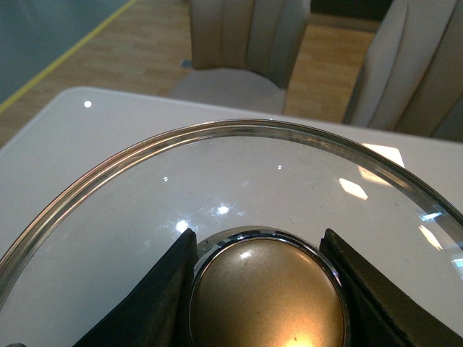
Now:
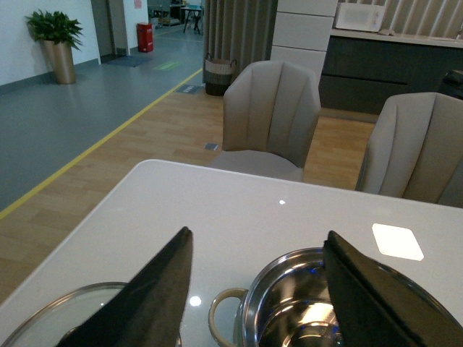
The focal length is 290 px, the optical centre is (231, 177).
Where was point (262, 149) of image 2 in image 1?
[240, 67]
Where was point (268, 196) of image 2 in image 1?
hidden
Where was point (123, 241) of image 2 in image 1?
[24, 207]
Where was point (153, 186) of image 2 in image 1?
[77, 125]
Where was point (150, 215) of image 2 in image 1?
[66, 168]
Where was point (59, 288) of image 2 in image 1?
out of view
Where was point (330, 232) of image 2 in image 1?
on the gripper
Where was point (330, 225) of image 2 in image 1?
[304, 174]
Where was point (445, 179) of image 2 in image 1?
[450, 103]
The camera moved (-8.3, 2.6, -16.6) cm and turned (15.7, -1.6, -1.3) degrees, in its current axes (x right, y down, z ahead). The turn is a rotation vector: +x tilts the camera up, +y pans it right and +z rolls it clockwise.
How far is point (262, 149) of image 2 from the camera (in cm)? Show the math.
Match in image 1: (240, 67)
Lens distortion: small
Without the rotation = (240, 67) rotated by (-15.7, 1.6, 1.3) degrees = (249, 151)
Parallax in x = 249 - 262 = -13 px
Pixels from centre = 249 - 231 = 18 px
Depth = (focal length * move right - pixels from centre * move ahead) / parallax = (290 * (-8.3) - 18 * (-16.6)) / (-13) = (-2407 - (-298.8)) / (-13) = -2108.2 / (-13) = 162.2 cm
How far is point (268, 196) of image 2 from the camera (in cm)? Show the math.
Match in image 1: hidden, so can't triangulate
Depth by eye: about 72.0 cm
